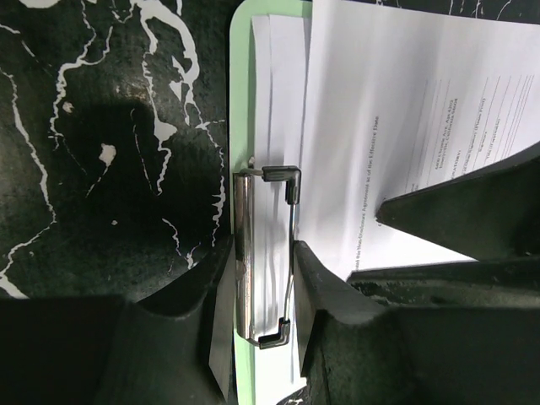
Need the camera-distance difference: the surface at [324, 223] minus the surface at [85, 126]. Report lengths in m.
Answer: 0.07 meters
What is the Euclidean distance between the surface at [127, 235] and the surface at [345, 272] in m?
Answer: 0.13 meters
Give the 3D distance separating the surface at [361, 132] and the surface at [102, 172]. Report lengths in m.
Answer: 0.12 meters
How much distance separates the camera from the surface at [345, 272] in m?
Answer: 0.20 meters
